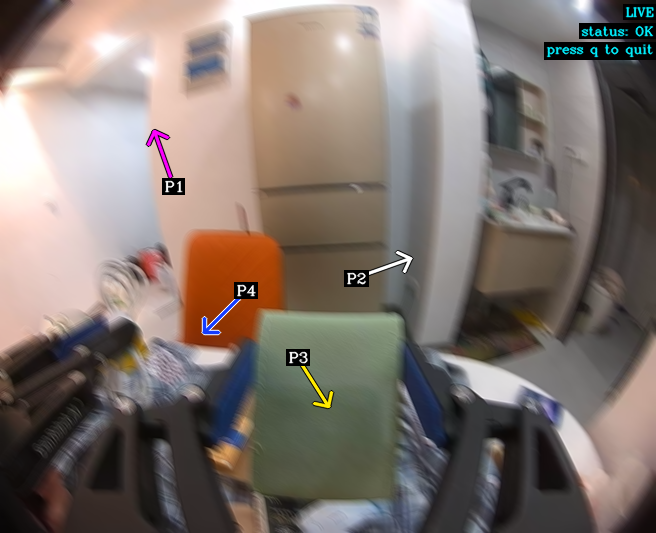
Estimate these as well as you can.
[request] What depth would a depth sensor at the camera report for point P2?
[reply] About 1.47 m.
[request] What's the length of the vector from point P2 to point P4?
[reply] Straight line: 1.20 m.
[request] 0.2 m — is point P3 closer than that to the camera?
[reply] Yes.
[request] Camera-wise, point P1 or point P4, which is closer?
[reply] The nearer one is point P4.
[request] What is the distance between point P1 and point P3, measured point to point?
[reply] It's about 1.88 m.
